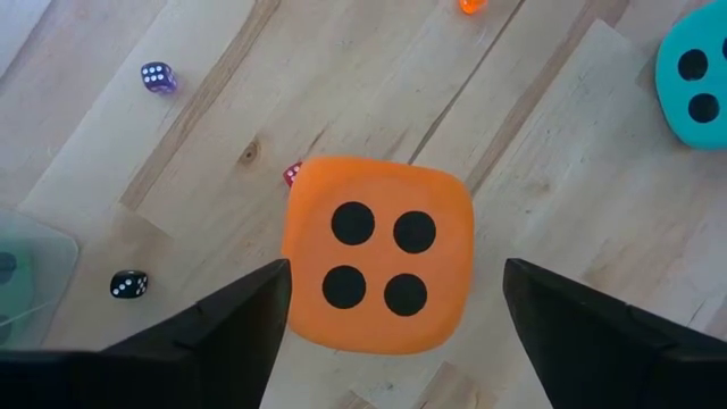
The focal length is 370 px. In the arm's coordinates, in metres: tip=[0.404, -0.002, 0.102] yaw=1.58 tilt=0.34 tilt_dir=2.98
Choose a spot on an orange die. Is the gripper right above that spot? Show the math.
Orange die: at (379, 242)
Going straight down, the gripper lands at: (386, 254)
Gap right in the picture ≈ -0.002 m
Gap up in the picture ≈ 0.005 m
Picture right, in the arm's axes = (cos(yaw), sin(yaw)) = (cos(1.58), sin(1.58)) = (-0.009, 1.000)
Picture up, in the arm's axes = (-sin(yaw), cos(yaw)) = (-1.000, -0.009)
Move = gap right × picture right + gap up × picture up = -0.002 × (-0.009, 1.000) + 0.005 × (-1.000, -0.009) = (-0.005, -0.002) m
Goal = tip + move = (0.404, -0.002) + (-0.005, -0.002) = (0.399, -0.004) m
Length of the move = √((-0.005)² + (-0.002)²) = 0.005 m
Lined up (within 0.02 m)? 0.005 < 0.02, so yes
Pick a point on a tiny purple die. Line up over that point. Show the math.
Tiny purple die: at (157, 75)
Going straight down, the gripper lands at: (386, 254)
Gap right in the picture ≈ -0.121 m
Gap up in the picture ≈ 0.092 m
Picture right, in the arm's axes = (cos(yaw), sin(yaw)) = (cos(1.58), sin(1.58)) = (-0.009, 1.000)
Picture up, in the arm's axes = (-sin(yaw), cos(yaw)) = (-1.000, -0.009)
Move = gap right × picture right + gap up × picture up = -0.121 × (-0.009, 1.000) + 0.092 × (-1.000, -0.009) = (-0.091, -0.122) m
Goal = tip + move = (0.404, -0.002) + (-0.091, -0.122) = (0.313, -0.124) m
Length of the move = √((-0.091)² + (-0.122)²) = 0.152 m
Lined up already (within 0.02 m)? 0.152 ≥ 0.02, so no
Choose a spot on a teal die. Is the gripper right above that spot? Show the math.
Teal die: at (693, 51)
Going straight down, the gripper lands at: (386, 254)
Gap right in the picture ≈ 0.181 m
Gap up in the picture ≈ 0.105 m
Picture right, in the arm's axes = (cos(yaw), sin(yaw)) = (cos(1.58), sin(1.58)) = (-0.009, 1.000)
Picture up, in the arm's axes = (-sin(yaw), cos(yaw)) = (-1.000, -0.009)
Move = gap right × picture right + gap up × picture up = 0.181 × (-0.009, 1.000) + 0.105 × (-1.000, -0.009) = (-0.107, 0.180) m
Goal = tip + move = (0.404, -0.002) + (-0.107, 0.180) = (0.297, 0.178) m
Length of the move = √((-0.107)² + 0.180²) = 0.209 m
Lined up (within 0.02 m)? 0.209 ≥ 0.02, so no
